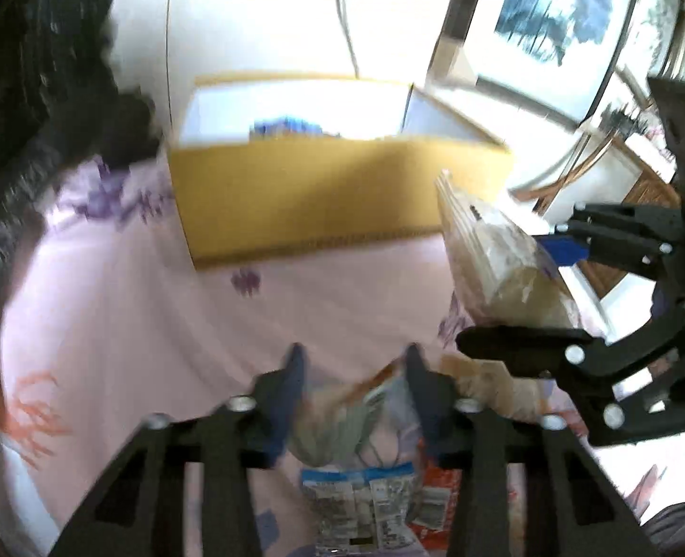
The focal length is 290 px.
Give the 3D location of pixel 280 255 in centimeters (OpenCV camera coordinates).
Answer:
(-5.7, -2.1, 26.7)

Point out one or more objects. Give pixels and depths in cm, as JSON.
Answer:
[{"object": "crinkly packet", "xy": [348, 415], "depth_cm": 19.5}]

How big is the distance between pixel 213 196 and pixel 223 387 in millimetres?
137

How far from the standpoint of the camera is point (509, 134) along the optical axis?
0.649 metres

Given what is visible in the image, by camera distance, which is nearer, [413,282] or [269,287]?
[269,287]

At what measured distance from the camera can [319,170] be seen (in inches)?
7.97

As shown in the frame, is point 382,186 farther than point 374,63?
No

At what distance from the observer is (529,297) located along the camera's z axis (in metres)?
0.097

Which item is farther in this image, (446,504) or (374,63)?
(374,63)

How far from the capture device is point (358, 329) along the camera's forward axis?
0.793ft

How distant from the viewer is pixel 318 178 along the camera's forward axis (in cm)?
20.9

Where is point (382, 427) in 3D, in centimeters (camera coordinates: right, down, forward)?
(2.9, 10.9, 19.3)

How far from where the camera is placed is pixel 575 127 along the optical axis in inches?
25.22

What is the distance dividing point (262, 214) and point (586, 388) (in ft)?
0.751

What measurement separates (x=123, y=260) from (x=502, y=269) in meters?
0.314

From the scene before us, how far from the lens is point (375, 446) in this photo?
184mm

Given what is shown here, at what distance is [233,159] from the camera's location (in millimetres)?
171

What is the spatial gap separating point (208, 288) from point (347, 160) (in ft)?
0.518
